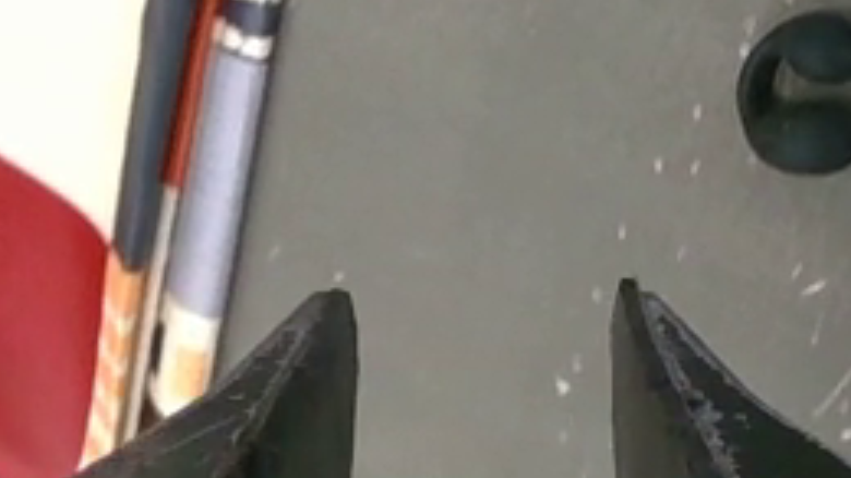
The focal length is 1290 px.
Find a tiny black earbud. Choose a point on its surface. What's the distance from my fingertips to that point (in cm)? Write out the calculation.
Where the fingertips would meet: pixel (484, 319), depth: about 14.9 cm
Tiny black earbud: pixel (803, 126), depth: about 21.1 cm
Ahead = object depth - fingertip depth = 21.1 - 14.9 = 6.2 cm
Right of the fingertips: about 5.1 cm
Down from the fingertips: about -2.3 cm
Straight-line distance = sqrt(ahead^2 + right^2 + down^2) = sqrt(6.2^2 + 5.1^2 + (-2.3)^2) = 8.4 cm
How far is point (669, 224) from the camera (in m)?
0.24
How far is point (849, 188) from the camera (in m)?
0.22
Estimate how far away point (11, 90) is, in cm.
30.6
